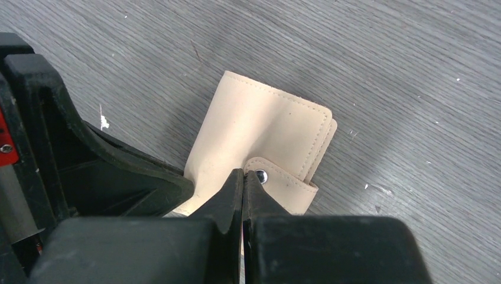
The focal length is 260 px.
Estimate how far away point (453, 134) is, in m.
0.14
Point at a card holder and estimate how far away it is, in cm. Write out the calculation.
Position in the image: (266, 129)
Endpoints: (196, 139), (310, 179)
Size in the image = √((310 − 196)² + (179 − 139)²) = 121 px
Real size ≈ 7.8 cm
Distance from the camera = focal length × real size / size in the image = 260 × 7.8 / 121 = 16.8 cm
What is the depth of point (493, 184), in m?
0.14
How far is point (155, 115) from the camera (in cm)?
19.0
